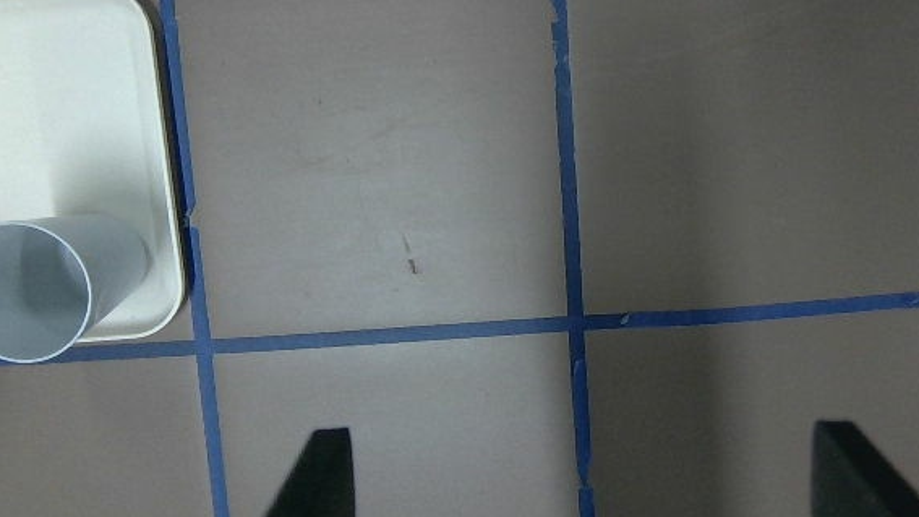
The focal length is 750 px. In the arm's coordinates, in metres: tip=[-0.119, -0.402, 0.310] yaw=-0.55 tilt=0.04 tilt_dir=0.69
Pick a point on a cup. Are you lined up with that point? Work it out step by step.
Cup: at (55, 307)
Going straight down, the gripper lands at: (536, 225)
Offset right in the image ~ -0.292 m
Offset up in the image ~ -0.038 m
Image right, in the arm's axes = (cos(yaw), sin(yaw)) = (cos(-0.55), sin(-0.55)) = (0.853, -0.523)
Image up, in the arm's axes = (-sin(yaw), cos(yaw)) = (0.523, 0.853)
Move = offset right * image right + offset up * image up = -0.292 * (0.853, -0.523) + (-0.038) * (0.523, 0.853) = (-0.269, 0.120) m
New position = tip + move = (-0.119, -0.402) + (-0.269, 0.120) = (-0.388, -0.282) m
Length of the move = sqrt((-0.269)**2 + 0.120**2) = 0.295 m
Lined up (within 0.02 m)? 0.295 >= 0.02, so no
